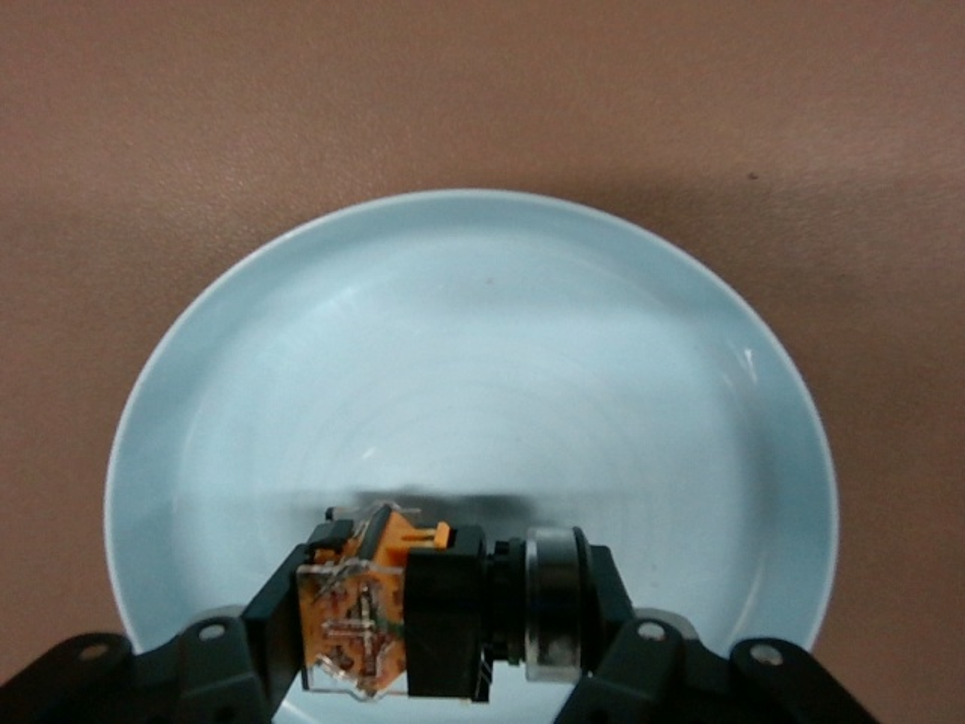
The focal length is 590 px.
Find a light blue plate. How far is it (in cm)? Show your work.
Position in the image: (504, 361)
Opposite edges: (123, 417), (820, 423)
Size in pixels = √((820 - 123)² + (423 - 417)²) = 697 px
Actual size ≈ 16.5 cm
Depth = focal length · actual size / size in pixels = 590 · 16.5 / 697 = 14.0 cm
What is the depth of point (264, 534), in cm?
15.8
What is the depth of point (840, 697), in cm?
9.3
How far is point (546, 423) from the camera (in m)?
0.150
